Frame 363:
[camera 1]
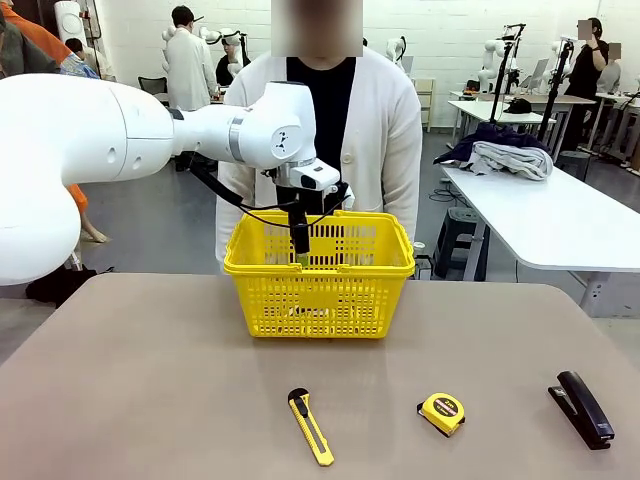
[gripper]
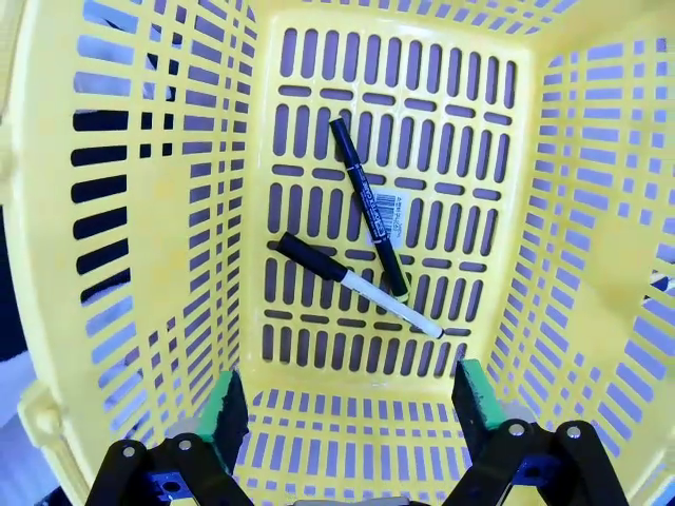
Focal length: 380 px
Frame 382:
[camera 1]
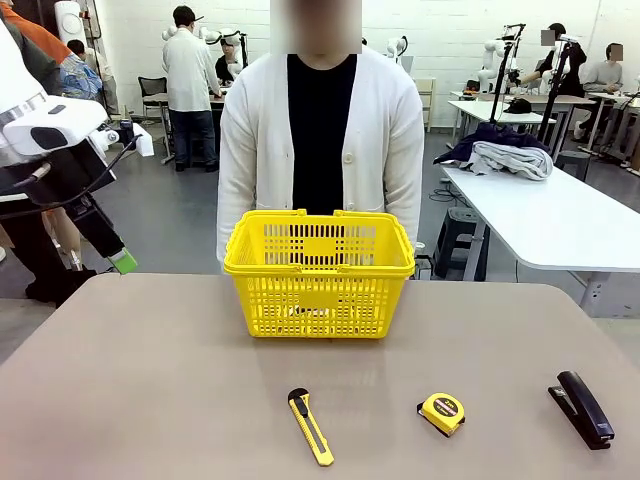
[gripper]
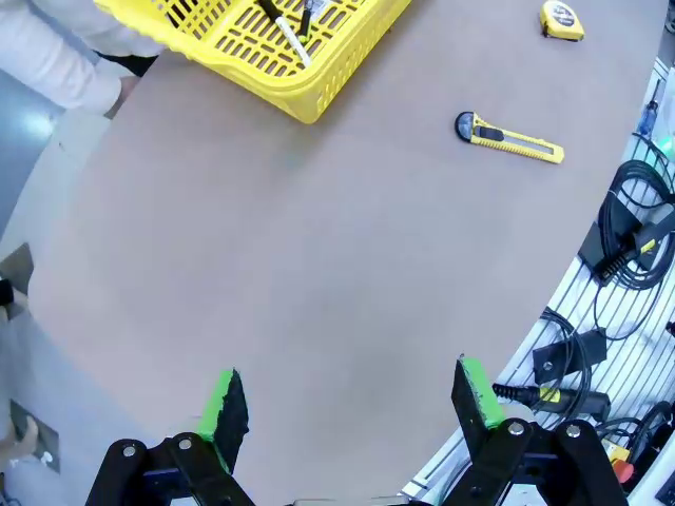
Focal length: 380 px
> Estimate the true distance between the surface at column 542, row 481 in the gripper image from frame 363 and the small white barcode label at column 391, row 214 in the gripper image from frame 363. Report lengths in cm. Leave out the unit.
19.6
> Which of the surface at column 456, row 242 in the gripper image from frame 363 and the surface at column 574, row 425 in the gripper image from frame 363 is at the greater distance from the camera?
surface at column 456, row 242 in the gripper image from frame 363
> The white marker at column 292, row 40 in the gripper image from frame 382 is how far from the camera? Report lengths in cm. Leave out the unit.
40.3
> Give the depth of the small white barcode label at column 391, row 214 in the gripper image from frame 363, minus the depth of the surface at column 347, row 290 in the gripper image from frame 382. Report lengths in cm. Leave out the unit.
-16.6
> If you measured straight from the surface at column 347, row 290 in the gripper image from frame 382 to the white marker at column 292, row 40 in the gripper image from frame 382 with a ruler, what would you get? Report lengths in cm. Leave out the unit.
30.3
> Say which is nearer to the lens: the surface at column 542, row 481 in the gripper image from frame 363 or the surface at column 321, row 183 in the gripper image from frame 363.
surface at column 542, row 481 in the gripper image from frame 363
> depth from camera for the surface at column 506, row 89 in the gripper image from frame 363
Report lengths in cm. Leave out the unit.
23.0
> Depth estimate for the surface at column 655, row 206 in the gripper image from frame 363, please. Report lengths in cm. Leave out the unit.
12.7
